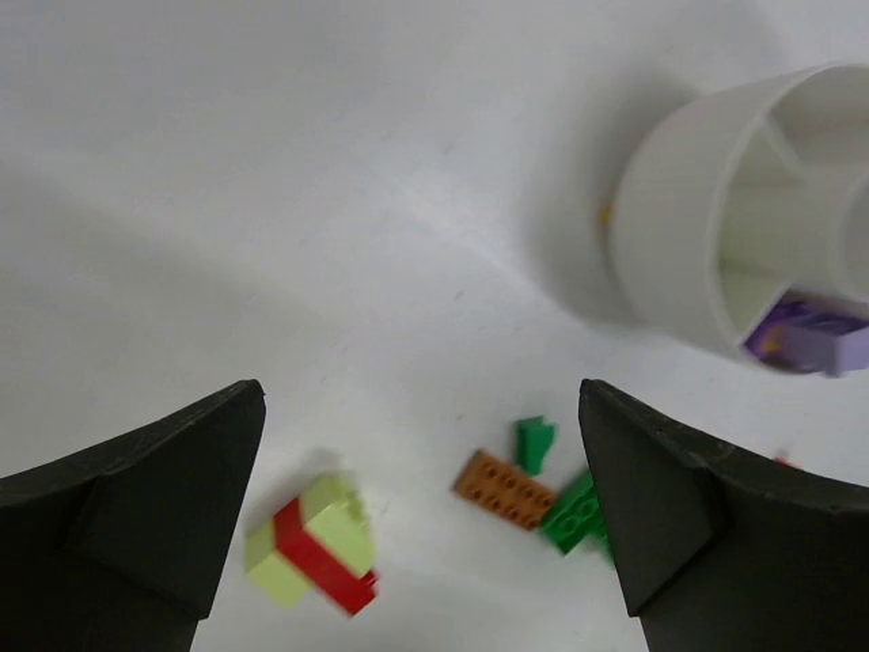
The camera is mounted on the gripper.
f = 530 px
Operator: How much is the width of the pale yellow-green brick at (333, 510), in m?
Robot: 0.029 m wide.
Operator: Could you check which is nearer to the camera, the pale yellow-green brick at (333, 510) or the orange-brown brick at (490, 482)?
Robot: It's the pale yellow-green brick.
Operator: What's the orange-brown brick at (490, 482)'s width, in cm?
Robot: Approximately 2.9 cm.
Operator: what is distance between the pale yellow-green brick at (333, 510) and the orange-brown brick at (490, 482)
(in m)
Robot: Straight line: 0.102 m.
